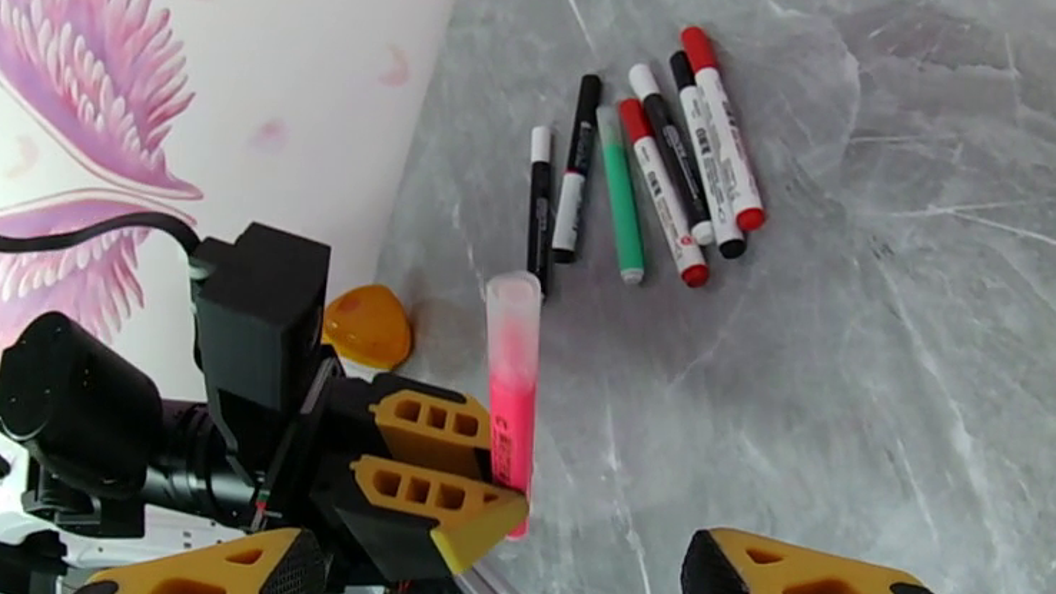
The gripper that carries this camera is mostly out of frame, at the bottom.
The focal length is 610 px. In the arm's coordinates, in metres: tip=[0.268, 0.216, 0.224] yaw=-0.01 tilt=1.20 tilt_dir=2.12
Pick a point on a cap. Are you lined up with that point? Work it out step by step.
Cap: pixel (700, 52)
Spot straight below the gripper: (902, 492)
Offset right in the image ≈ -0.055 m
Offset up in the image ≈ 0.272 m
Image right, in the arm's axes = (cos(yaw), sin(yaw)) = (cos(-0.01), sin(-0.01)) = (1.000, -0.010)
Image up, in the arm's axes = (-sin(yaw), cos(yaw)) = (0.010, 1.000)
Move = offset right · image right + offset up · image up = -0.055 · (1.000, -0.010) + 0.272 · (0.010, 1.000) = (-0.052, 0.273) m
Goal = tip + move = (0.268, 0.216) + (-0.052, 0.273) = (0.216, 0.489) m
Length of the move = √((-0.052)² + 0.273²) = 0.278 m
Lined up (within 0.02 m)? 0.278 ≥ 0.02, so no
